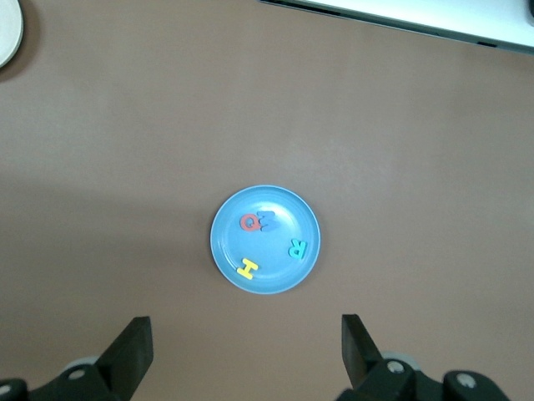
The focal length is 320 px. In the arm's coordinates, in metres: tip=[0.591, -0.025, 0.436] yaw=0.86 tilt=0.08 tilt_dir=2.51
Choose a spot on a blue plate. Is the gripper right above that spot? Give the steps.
Blue plate: pixel (265, 234)
Going straight down, the gripper lands at: (262, 226)
Offset right in the image: about 0.006 m
Offset up in the image: about -0.015 m
Image right, in the arm's axes = (cos(yaw), sin(yaw)) = (cos(0.86), sin(0.86)) = (0.652, 0.758)
Image up, in the arm's axes = (-sin(yaw), cos(yaw)) = (-0.758, 0.652)
Move = offset right * image right + offset up * image up = 0.006 * (0.652, 0.758) + (-0.015) * (-0.758, 0.652) = (0.015, -0.005) m
Goal = tip + move = (0.591, -0.025) + (0.015, -0.005) = (0.606, -0.030) m
Length of the move = sqrt(0.015^2 + (-0.005)^2) = 0.016 m
Lined up (within 0.02 m)? 0.016 < 0.02, so yes
